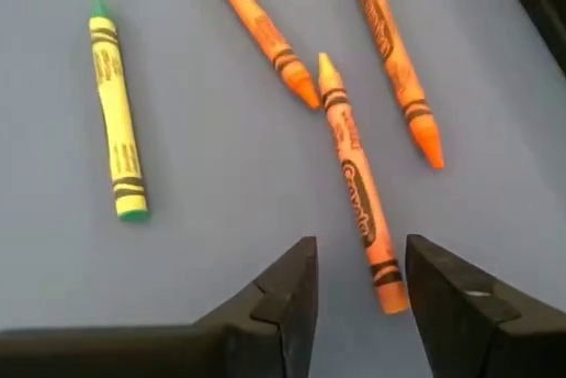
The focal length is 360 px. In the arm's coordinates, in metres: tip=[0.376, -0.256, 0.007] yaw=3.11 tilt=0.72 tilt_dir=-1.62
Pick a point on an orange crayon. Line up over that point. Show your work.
Orange crayon: pixel (357, 193)
Where the gripper would land: (359, 259)
Gap right in the picture ≈ -0.001 m
Gap up in the picture ≈ 0.020 m
Picture right, in the arm's axes = (cos(yaw), sin(yaw)) = (cos(3.11), sin(3.11)) = (-1.000, 0.032)
Picture up, in the arm's axes = (-sin(yaw), cos(yaw)) = (-0.032, -1.000)
Move = gap right * picture right + gap up * picture up = -0.001 * (-1.000, 0.032) + 0.020 * (-0.032, -1.000) = (0.000, -0.020) m
New position = tip + move = (0.376, -0.256) + (0.000, -0.020) = (0.376, -0.276) m
Length of the move = sqrt(0.000^2 + (-0.020)^2) = 0.02000 m
Lined up already (within 0.02 m)? 0.02000 >= 0.02, so no
